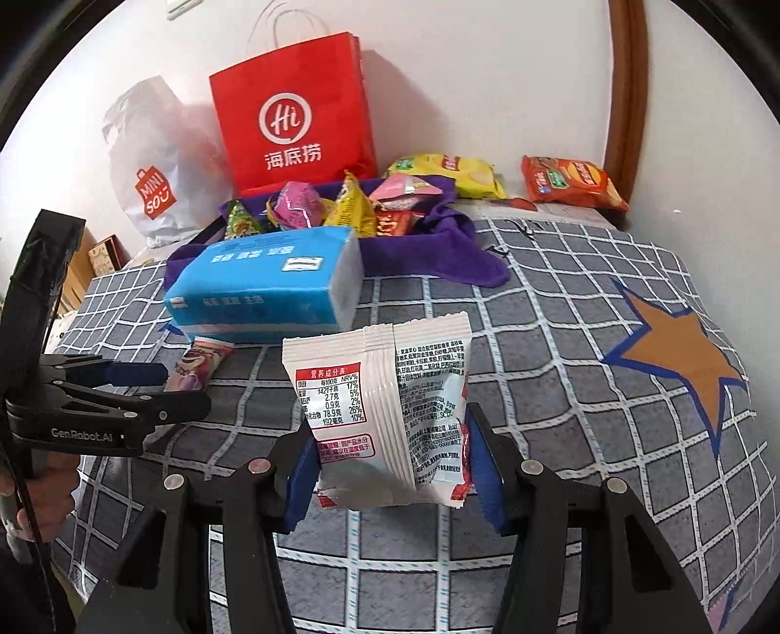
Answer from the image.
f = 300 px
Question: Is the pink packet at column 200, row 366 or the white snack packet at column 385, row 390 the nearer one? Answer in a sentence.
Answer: Of the white snack packet at column 385, row 390 and the pink packet at column 200, row 366, the one nearer the lens is the white snack packet.

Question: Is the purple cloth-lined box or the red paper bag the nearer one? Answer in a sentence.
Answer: Of the red paper bag and the purple cloth-lined box, the one nearer the lens is the purple cloth-lined box.

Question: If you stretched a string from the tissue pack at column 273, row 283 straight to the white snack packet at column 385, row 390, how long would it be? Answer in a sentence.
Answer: Taking depth into account, the tissue pack and the white snack packet at column 385, row 390 are 12.9 centimetres apart.

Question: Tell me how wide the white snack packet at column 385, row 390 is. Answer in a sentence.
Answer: The width across the white snack packet at column 385, row 390 works out to 5.2 centimetres.

